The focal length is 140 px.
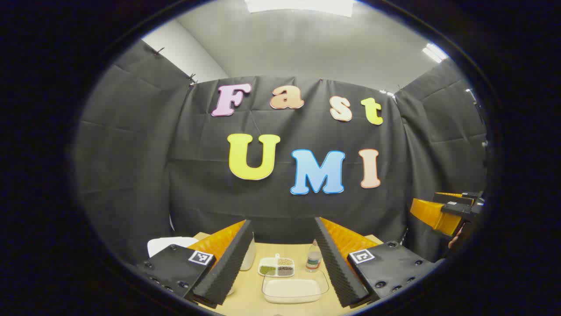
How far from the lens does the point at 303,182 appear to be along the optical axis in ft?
2.902

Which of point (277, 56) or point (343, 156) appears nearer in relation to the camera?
point (343, 156)

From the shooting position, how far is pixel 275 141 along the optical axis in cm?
92.2

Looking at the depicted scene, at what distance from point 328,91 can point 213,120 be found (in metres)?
0.937

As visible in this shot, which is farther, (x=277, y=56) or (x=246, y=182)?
(x=277, y=56)

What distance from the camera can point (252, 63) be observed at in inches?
79.33

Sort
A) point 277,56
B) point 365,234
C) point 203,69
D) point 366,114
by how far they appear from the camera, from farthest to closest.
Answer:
1. point 277,56
2. point 203,69
3. point 366,114
4. point 365,234

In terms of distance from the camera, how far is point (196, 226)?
839mm

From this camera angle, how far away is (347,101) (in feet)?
3.008

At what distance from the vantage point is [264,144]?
92.1 cm

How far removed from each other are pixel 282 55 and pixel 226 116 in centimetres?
205.9

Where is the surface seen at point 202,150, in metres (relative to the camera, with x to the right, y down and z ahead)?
(-0.581, -0.087, 0.911)

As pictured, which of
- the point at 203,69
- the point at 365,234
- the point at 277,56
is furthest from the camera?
the point at 277,56

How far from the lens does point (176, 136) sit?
0.895 meters

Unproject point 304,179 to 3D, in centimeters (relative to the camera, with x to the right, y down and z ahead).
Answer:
(14.6, 13.9, 88.6)

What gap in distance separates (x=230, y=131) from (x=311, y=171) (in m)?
0.641

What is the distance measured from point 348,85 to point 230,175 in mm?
1253

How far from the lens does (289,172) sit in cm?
90.6

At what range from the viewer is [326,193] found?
0.863 m

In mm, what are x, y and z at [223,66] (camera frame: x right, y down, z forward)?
(-1137, -2106, 1966)

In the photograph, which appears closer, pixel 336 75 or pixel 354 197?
pixel 354 197

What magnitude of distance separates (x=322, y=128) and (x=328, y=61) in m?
2.124

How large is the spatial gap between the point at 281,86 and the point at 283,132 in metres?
0.448
